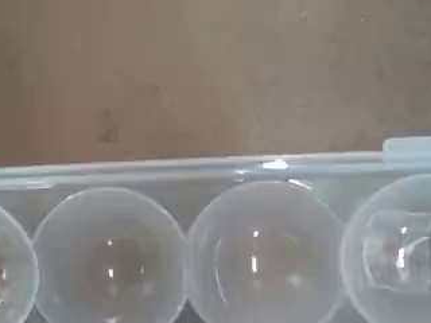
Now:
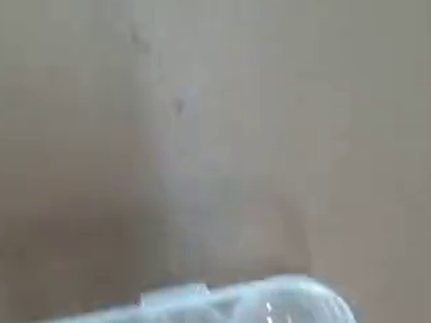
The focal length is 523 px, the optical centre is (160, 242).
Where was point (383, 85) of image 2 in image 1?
out of view
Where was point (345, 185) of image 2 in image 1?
out of view
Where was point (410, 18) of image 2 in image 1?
out of view
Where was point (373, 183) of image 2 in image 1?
out of view
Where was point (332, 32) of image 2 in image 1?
out of view
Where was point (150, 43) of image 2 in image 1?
out of view
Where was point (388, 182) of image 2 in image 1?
out of view
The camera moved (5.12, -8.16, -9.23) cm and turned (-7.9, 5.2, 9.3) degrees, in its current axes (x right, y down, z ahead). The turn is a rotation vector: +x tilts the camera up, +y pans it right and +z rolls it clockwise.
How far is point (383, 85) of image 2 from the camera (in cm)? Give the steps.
Same point in image 1: out of view, so can't triangulate
Estimated depth ≈ 25.6 cm
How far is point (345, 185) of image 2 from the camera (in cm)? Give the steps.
Same point in image 1: out of view, so can't triangulate
Estimated depth ≈ 26.5 cm
